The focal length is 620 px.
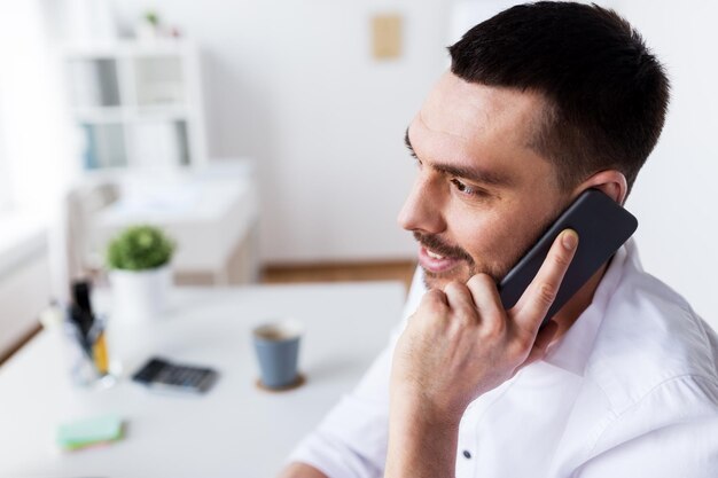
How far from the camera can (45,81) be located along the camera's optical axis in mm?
3438

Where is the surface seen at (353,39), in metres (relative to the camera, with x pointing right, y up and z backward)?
(-0.03, 1.21, -3.73)

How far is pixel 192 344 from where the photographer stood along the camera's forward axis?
1438 millimetres

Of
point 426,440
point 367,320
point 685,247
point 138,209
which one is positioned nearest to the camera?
point 426,440

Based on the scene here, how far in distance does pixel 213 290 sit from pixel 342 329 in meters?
0.46

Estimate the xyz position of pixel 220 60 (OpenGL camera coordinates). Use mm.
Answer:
(-838, 1085, -3732)

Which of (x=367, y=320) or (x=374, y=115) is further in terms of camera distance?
(x=374, y=115)

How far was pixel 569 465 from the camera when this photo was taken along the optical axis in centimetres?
78

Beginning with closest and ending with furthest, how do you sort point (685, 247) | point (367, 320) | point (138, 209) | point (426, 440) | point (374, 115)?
point (426, 440) → point (685, 247) → point (367, 320) → point (138, 209) → point (374, 115)

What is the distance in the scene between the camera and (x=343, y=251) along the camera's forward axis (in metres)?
4.16

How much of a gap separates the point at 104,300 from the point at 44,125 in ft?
7.43

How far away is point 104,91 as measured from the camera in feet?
11.2

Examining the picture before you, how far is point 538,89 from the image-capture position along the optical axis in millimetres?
787

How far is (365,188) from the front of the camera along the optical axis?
4.01 metres

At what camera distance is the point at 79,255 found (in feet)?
7.77

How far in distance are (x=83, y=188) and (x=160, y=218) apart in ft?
1.21

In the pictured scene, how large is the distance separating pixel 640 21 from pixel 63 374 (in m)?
1.42

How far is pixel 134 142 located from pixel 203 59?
2.16ft

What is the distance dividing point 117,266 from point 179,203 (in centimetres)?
122

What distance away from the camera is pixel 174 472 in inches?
39.7

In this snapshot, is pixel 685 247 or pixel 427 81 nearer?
pixel 685 247

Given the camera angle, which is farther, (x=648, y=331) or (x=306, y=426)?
(x=306, y=426)

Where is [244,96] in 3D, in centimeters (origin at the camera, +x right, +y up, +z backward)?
(-70, 88, -380)
